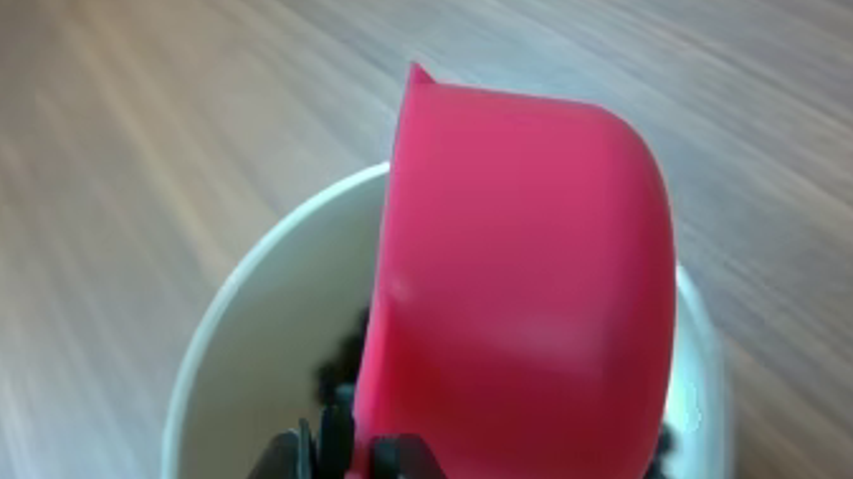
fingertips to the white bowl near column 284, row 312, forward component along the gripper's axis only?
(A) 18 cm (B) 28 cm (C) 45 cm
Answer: A
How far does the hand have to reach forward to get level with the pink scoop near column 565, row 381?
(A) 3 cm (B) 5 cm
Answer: A
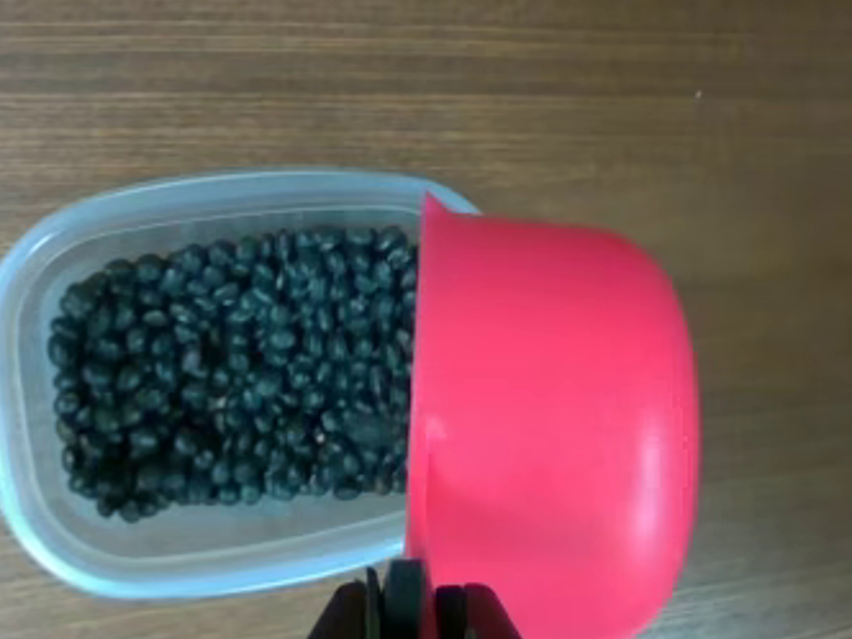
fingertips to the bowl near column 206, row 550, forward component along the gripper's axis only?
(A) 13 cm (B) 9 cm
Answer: A
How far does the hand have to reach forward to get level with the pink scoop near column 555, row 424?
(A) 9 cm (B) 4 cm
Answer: B
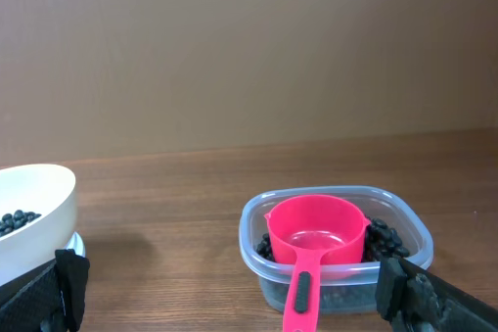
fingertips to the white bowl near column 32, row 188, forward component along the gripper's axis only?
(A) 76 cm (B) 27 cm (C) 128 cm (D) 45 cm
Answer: B
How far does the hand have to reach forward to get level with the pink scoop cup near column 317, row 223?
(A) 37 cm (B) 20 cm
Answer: B
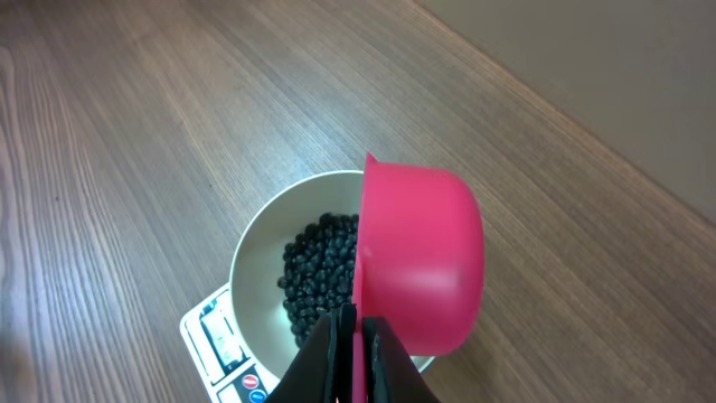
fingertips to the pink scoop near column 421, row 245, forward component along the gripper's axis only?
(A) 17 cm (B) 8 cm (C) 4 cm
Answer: C
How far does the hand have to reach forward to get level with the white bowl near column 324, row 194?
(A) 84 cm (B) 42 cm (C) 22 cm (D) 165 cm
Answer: C
